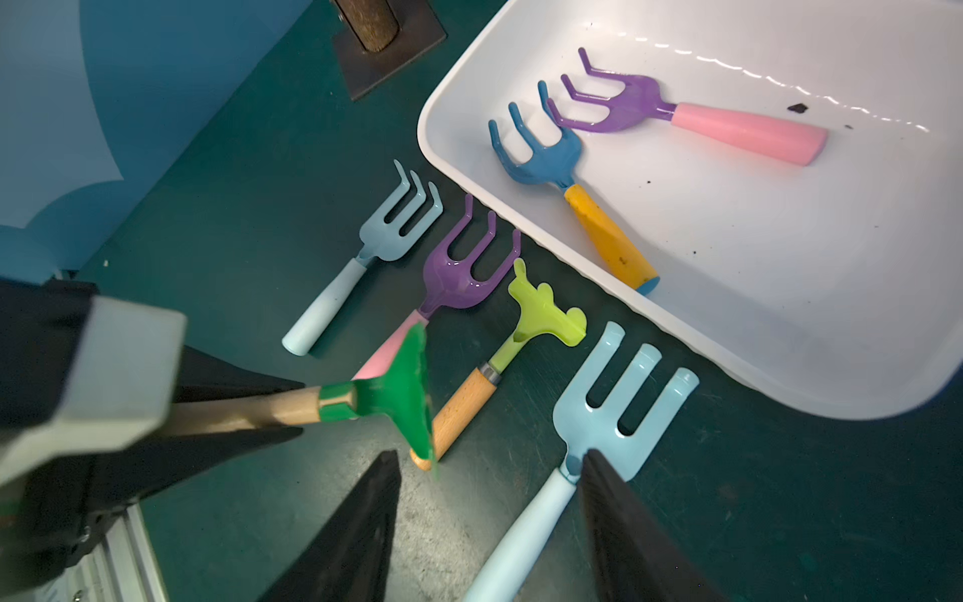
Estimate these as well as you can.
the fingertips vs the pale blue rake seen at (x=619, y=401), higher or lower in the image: Lower.
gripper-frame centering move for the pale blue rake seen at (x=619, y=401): 4 inches right, then 4 inches down.
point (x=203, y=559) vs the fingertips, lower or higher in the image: Lower.
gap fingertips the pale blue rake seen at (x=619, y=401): 7 inches.
